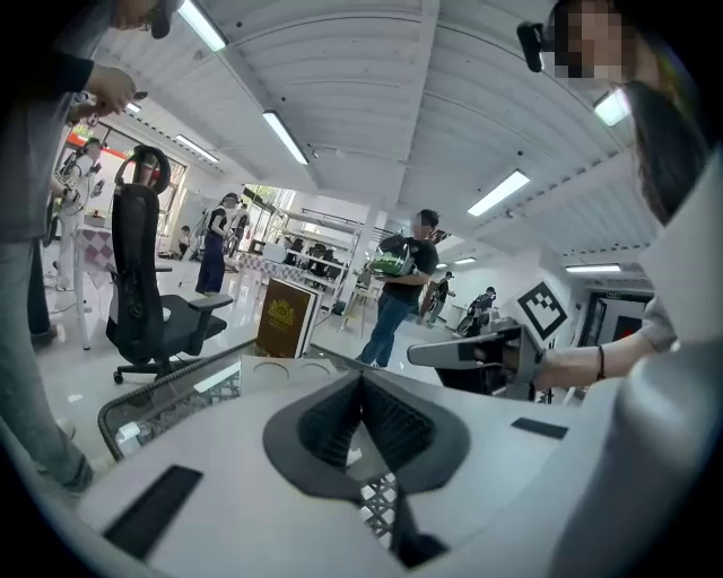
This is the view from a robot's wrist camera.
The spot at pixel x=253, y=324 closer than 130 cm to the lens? No.
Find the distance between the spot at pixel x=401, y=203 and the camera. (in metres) 3.616 m.
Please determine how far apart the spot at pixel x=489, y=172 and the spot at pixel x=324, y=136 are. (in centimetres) 244.7 cm.
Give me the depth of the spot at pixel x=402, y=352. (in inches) 103.3 in.
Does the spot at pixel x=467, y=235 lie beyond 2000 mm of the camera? Yes.
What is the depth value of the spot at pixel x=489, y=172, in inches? 68.1 in.
